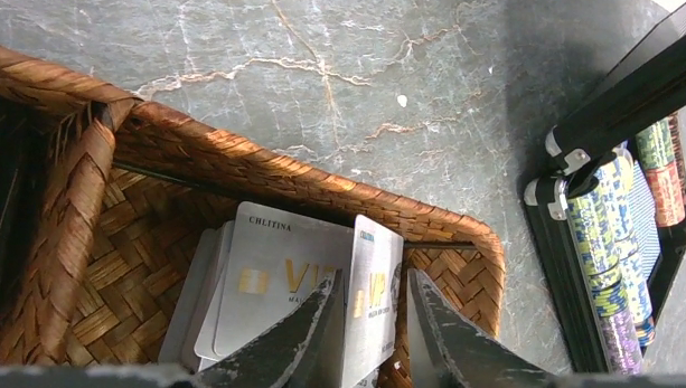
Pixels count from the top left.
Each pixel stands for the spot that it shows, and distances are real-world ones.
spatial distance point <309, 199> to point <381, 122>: 100 mm
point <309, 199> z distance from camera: 178 mm
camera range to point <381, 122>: 263 mm
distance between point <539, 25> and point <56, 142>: 369 mm
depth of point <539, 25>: 388 mm
